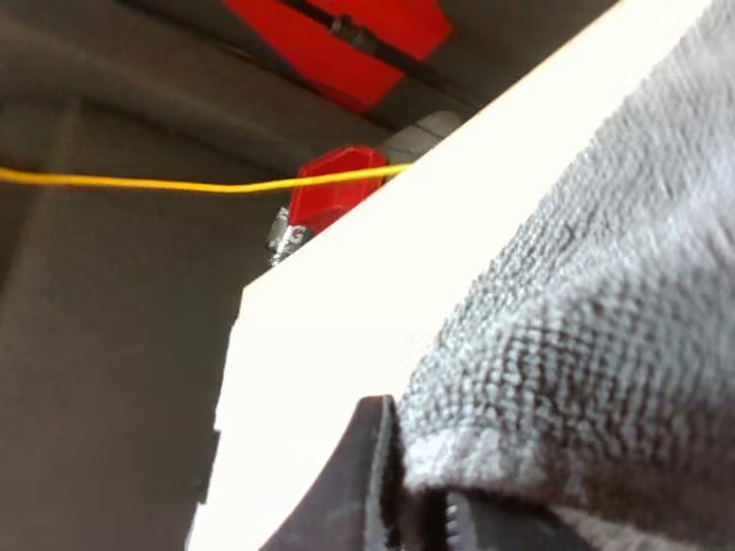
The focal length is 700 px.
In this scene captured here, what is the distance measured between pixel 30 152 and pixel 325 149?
466mm

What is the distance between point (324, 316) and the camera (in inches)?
21.66

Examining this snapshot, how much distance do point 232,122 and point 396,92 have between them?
0.927 ft

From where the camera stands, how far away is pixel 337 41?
1118 millimetres

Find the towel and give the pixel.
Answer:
(575, 343)

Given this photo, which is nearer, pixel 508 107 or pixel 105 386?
pixel 508 107

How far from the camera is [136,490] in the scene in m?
1.089

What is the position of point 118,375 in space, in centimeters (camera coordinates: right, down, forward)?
(-39.8, 13.9, 109.0)

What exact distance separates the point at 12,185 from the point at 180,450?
482mm

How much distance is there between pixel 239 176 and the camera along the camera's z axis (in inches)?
48.65

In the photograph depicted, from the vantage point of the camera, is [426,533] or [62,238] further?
[62,238]

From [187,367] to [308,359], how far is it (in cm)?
65.4

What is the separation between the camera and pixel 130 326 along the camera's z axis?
1108mm

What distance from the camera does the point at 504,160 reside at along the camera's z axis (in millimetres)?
415

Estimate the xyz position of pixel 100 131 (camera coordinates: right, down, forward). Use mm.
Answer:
(-438, -247, 1121)

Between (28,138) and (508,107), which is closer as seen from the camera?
(508,107)

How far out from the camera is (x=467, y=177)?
0.441 meters

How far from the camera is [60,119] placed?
1.102 meters
